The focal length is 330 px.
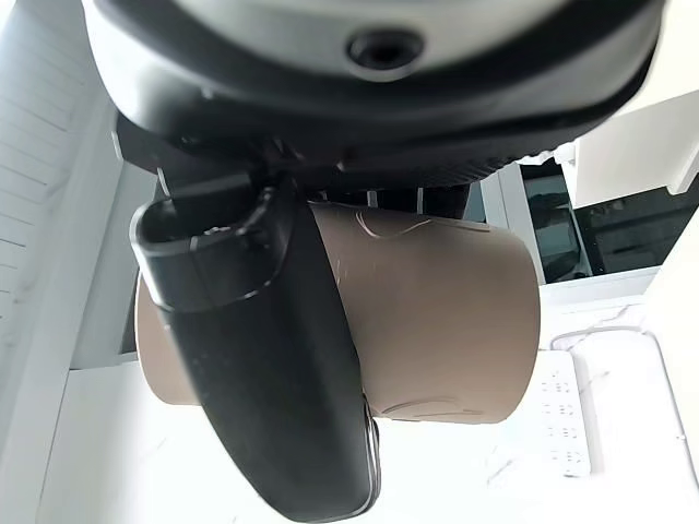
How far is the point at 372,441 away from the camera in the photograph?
0.092 meters

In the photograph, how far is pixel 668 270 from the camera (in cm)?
43.2

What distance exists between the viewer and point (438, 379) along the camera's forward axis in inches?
3.72

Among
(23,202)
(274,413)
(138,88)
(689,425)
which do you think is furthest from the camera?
(23,202)

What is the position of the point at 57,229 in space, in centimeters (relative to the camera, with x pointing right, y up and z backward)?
(-145.3, 21.6, -163.5)

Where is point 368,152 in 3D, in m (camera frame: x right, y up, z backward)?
(0.004, 0.022, -0.061)

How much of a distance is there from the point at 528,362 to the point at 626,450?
68.7cm

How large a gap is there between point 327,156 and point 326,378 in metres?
0.047

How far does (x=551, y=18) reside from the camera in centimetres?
4.6

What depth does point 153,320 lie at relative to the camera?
94mm

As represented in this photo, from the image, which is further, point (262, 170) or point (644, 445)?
point (644, 445)

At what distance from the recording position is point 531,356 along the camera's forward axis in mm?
96

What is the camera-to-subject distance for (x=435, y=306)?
9.4 cm

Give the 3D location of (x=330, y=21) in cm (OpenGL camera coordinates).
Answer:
(-0.3, 3.4, -4.5)

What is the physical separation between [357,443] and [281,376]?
2.9 cm

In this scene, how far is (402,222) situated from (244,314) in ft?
0.179

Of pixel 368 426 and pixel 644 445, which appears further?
pixel 644 445

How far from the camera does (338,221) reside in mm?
94

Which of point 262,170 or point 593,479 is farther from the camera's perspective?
point 593,479

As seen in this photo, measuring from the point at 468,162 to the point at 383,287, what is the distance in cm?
3.9

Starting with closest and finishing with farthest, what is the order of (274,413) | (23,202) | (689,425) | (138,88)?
(138,88)
(274,413)
(689,425)
(23,202)

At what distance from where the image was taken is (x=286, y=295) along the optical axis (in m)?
0.064

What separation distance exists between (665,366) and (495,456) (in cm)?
34.3
